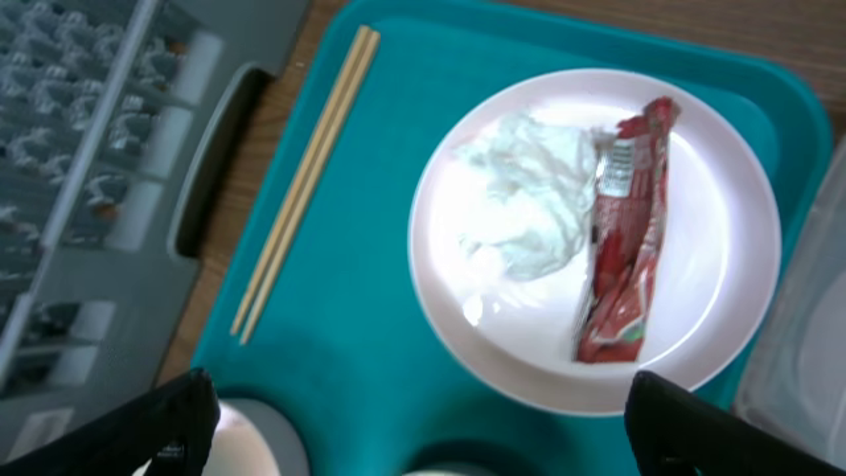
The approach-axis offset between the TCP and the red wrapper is 13.6 centimeters.
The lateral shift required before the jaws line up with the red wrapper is 10.8 centimeters to the right.
